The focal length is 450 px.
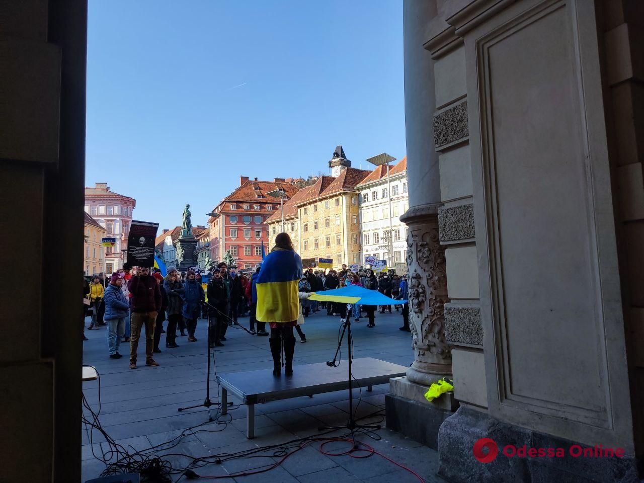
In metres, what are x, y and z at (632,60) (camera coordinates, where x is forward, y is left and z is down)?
(2.54, -1.76, -1.03)

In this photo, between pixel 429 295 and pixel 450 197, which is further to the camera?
pixel 429 295

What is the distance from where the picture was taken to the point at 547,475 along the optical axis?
110 inches

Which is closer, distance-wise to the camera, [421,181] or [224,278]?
[421,181]

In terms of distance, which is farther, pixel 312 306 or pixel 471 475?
pixel 312 306

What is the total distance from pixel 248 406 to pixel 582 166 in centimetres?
374

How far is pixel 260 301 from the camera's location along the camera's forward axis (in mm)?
5570

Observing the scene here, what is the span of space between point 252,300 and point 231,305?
309 centimetres

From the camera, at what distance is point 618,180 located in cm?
259

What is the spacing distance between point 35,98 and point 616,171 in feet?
9.46

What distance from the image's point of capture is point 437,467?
3.70 metres

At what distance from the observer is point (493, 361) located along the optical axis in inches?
129

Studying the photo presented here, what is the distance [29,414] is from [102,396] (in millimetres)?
5885

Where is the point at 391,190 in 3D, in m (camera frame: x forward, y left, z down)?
(59.50, -9.26, -6.78)

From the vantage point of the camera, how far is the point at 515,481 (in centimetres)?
298

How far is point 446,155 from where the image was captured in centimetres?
379

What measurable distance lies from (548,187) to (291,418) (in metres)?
3.89

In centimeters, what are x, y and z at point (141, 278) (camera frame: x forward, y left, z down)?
(910, 368, 76)

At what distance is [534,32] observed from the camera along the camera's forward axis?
301cm

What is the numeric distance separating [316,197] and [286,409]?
219 feet

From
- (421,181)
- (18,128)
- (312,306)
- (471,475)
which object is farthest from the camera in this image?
(312,306)

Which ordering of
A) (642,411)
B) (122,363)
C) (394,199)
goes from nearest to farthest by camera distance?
(642,411), (122,363), (394,199)

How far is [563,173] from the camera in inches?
111
